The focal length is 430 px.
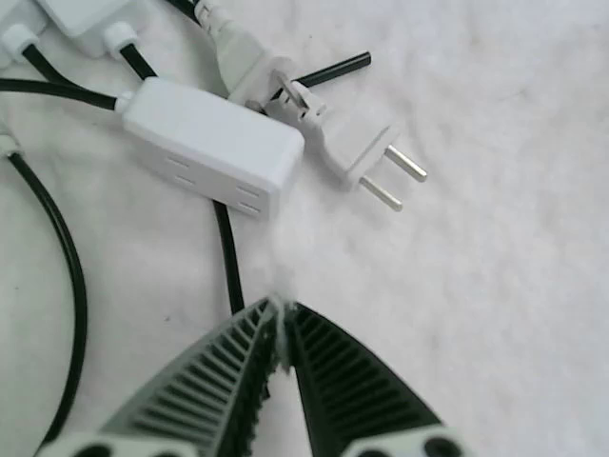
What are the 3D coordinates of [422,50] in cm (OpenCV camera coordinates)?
(5.4, -7.2, 18.2)

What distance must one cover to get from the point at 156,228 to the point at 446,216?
4.61 inches

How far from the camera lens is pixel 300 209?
0.176 m

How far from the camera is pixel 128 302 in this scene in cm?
17.1

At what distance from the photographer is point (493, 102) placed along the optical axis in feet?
0.592

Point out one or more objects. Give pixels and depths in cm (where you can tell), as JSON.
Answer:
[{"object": "black cord", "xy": [229, 258]}, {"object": "two-prong plug", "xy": [357, 157], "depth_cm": 16.3}, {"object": "white socket block", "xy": [210, 143], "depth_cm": 14.4}]

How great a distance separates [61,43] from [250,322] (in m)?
0.153

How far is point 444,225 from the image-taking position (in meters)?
0.175

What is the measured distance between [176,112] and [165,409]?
9.7 cm

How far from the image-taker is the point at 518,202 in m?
0.175

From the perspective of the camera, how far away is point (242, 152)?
5.66 inches

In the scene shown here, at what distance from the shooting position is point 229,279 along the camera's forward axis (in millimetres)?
166

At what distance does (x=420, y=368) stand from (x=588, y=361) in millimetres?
65

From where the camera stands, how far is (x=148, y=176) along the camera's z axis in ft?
0.577

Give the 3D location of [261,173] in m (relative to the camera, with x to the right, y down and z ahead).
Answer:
(-0.011, -0.016, 0.143)
